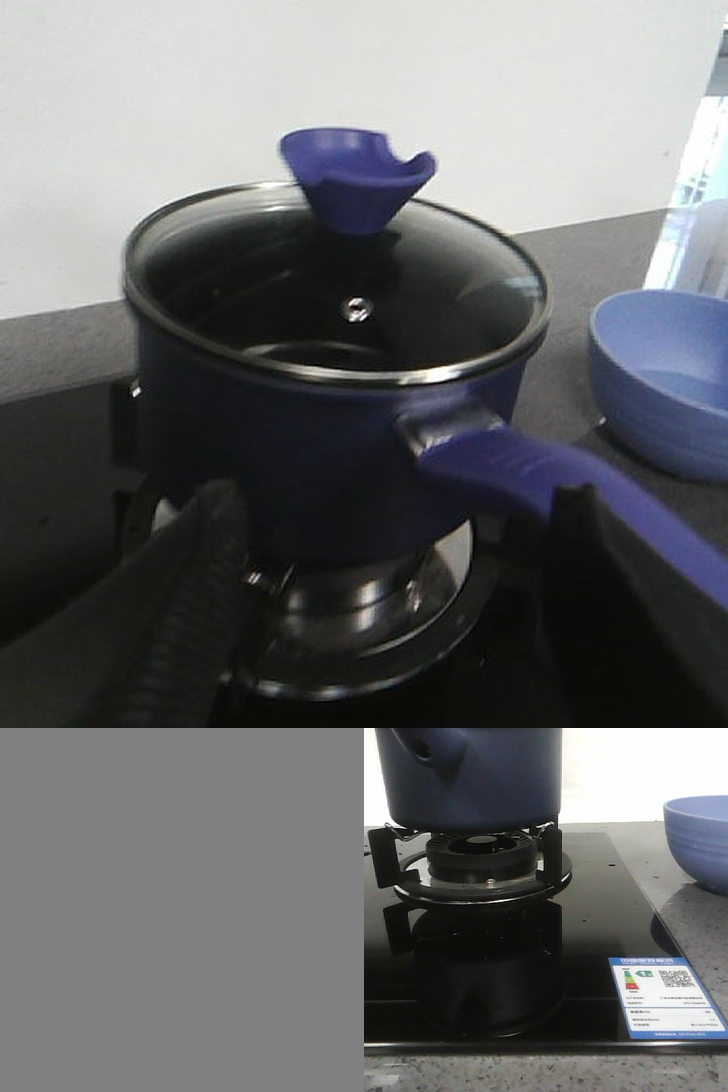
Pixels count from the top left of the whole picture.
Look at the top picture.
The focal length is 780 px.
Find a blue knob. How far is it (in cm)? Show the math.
Position in the image: (357, 181)
Opposite edges: (295, 183), (425, 183)
Span in the image = 425 - 295 = 130 px
True span ~ 4.7 cm
Depth = focal length * true span / span in the image = 780 * 4.7 / 130 = 28.2 cm
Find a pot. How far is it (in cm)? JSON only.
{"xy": [308, 460], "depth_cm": 25.7}
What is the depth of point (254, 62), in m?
0.53
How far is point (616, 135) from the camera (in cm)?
77.7
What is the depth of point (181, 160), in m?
0.53
